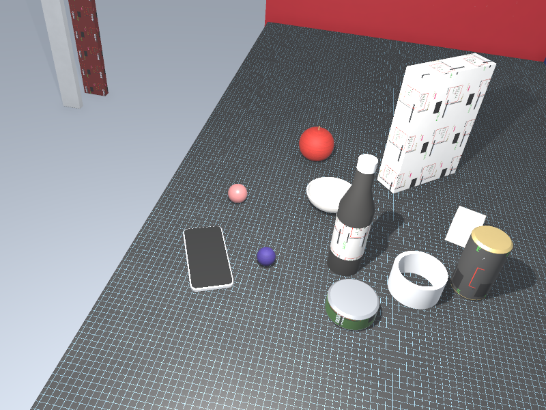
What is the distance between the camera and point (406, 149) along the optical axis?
100.8cm

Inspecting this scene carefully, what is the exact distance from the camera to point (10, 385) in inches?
60.17

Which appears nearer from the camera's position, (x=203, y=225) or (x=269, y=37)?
(x=203, y=225)

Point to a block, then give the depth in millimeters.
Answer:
(464,225), 936 millimeters

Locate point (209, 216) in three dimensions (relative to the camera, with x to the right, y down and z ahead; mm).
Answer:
(-127, 24, 974)

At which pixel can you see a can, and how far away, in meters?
(351,304), 0.785 meters

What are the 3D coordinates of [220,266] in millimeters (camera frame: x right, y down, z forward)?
(-93, 108, 862)

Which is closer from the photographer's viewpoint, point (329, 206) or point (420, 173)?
point (329, 206)

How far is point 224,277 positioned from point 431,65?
0.569 m

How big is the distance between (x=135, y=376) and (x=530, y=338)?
0.626 metres

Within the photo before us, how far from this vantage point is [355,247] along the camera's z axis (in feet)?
2.735

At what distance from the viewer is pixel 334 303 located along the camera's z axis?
78.3 centimetres

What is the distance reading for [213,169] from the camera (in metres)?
1.101

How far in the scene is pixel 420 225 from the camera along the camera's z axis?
1.005 m

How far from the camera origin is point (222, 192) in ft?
3.407

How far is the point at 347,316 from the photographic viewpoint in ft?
2.522

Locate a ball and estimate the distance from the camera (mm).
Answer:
[266, 256], 861 mm

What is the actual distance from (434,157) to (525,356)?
460 millimetres

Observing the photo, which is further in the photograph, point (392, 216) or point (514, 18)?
point (514, 18)

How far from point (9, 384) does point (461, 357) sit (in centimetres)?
138.8
